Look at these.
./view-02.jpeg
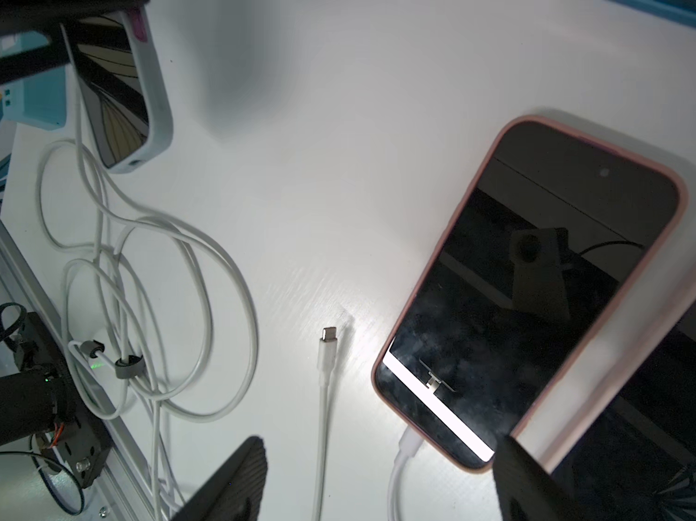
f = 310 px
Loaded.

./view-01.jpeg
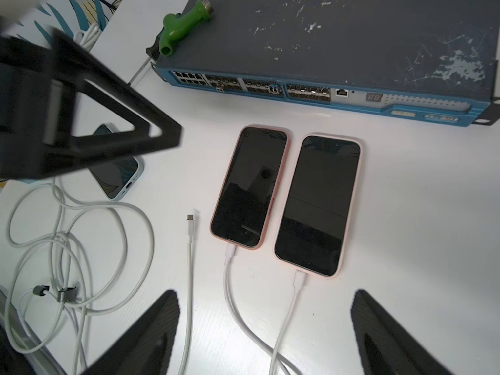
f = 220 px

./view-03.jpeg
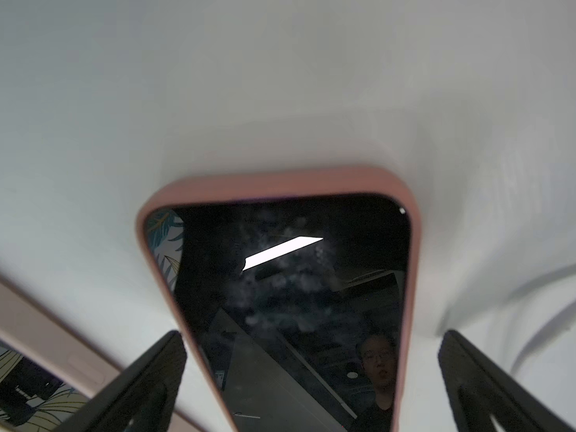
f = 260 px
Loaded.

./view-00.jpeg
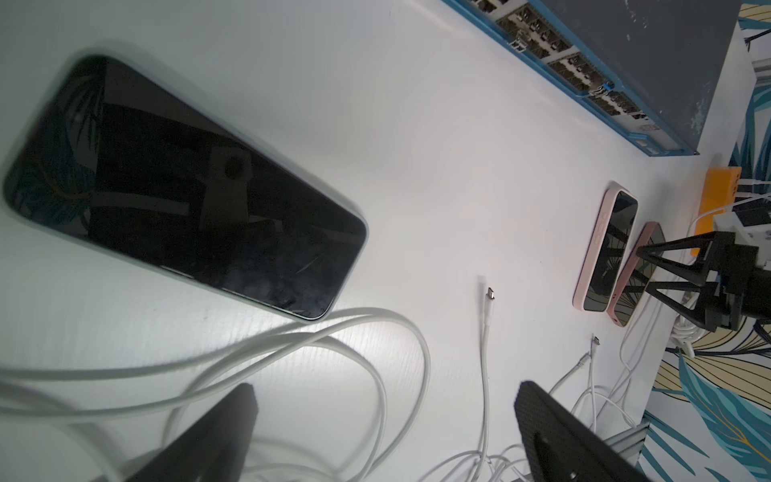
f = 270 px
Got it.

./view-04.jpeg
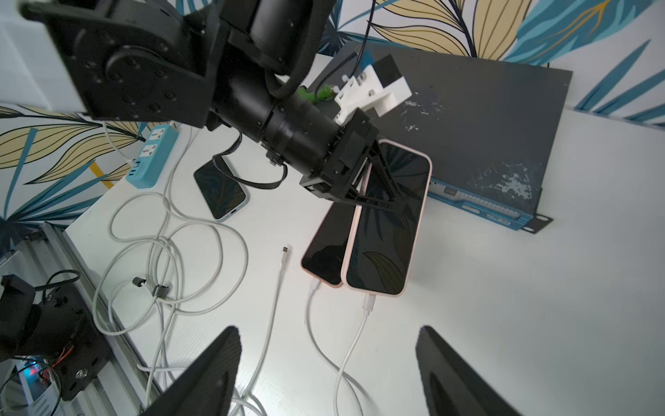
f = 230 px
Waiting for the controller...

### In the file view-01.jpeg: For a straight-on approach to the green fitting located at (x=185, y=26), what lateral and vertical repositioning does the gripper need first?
Left by 12.8 cm and up by 12.8 cm

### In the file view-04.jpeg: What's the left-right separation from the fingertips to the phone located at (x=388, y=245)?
Right by 6.4 cm

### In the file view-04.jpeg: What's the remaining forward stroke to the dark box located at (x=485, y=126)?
32.5 cm

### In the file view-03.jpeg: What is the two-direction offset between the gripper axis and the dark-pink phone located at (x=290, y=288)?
Left by 0.7 cm and up by 2.7 cm

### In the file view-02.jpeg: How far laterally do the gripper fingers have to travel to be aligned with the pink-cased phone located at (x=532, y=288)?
Right by 6.7 cm

